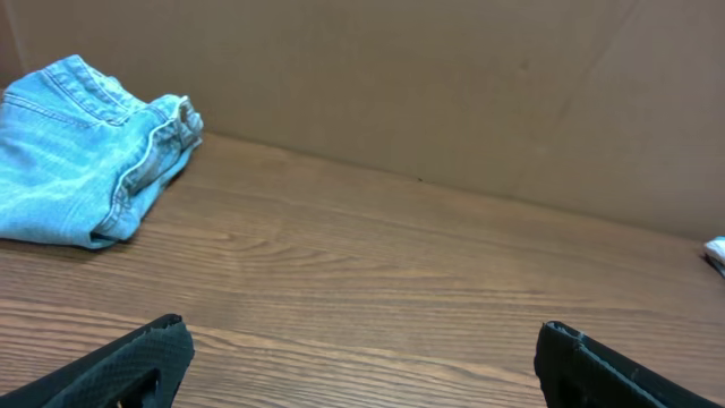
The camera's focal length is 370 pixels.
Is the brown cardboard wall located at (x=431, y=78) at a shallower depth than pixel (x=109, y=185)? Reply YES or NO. NO.
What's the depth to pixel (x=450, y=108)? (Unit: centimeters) Somewhere near 57.5 cm.
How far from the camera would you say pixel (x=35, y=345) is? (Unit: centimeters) 24.3 cm.
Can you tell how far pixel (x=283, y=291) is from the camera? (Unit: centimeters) 34.0 cm, roughly.
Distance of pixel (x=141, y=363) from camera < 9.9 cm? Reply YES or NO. YES.
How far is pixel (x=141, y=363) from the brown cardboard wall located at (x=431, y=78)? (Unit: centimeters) ~54.0 cm
